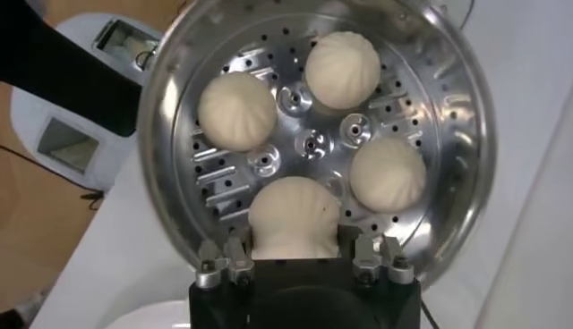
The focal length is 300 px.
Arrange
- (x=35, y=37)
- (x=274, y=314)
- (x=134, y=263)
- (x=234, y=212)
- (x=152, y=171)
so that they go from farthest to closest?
1. (x=35, y=37)
2. (x=134, y=263)
3. (x=234, y=212)
4. (x=152, y=171)
5. (x=274, y=314)

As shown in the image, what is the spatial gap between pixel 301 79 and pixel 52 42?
70.4 cm

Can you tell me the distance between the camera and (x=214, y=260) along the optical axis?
153mm

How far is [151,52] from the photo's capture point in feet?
3.352

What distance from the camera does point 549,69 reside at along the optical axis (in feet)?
1.650

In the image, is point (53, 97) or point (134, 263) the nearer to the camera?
point (134, 263)

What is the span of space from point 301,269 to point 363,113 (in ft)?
0.673

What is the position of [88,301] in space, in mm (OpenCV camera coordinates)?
(-287, 189, 419)

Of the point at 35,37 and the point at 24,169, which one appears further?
the point at 24,169

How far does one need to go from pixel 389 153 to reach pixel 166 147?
0.680 ft

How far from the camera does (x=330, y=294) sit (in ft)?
0.431

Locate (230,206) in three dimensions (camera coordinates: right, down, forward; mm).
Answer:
(-58, 37, 297)

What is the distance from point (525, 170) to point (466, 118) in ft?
1.058

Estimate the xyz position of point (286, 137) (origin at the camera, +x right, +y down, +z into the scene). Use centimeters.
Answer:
(-0.2, -3.4, 30.7)

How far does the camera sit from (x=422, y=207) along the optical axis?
292 millimetres

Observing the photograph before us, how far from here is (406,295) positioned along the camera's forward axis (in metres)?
0.134

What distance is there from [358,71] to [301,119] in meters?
0.075

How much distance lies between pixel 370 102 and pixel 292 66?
91 mm

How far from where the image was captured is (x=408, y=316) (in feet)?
0.416

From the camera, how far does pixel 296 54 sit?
316 millimetres

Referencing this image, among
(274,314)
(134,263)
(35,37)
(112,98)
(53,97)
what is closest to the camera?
(274,314)

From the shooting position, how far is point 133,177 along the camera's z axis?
1.438ft

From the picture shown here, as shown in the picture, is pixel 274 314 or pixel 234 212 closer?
pixel 274 314
